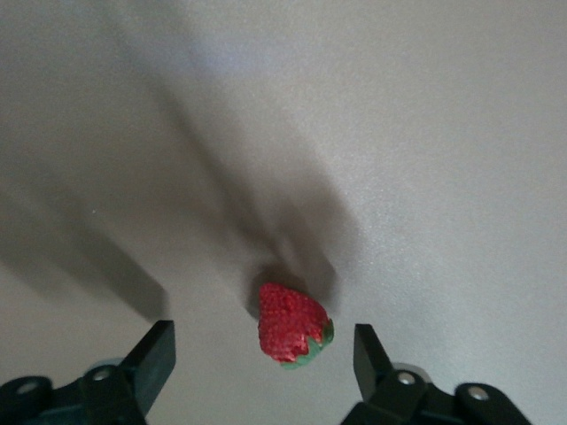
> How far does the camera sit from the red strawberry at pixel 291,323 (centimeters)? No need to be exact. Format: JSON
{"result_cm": 14}
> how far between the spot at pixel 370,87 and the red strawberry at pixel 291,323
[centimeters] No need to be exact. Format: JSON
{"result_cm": 10}
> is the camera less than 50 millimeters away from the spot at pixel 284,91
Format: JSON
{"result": false}
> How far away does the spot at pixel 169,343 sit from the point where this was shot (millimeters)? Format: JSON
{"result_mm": 147}
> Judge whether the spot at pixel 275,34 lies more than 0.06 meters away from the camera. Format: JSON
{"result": true}
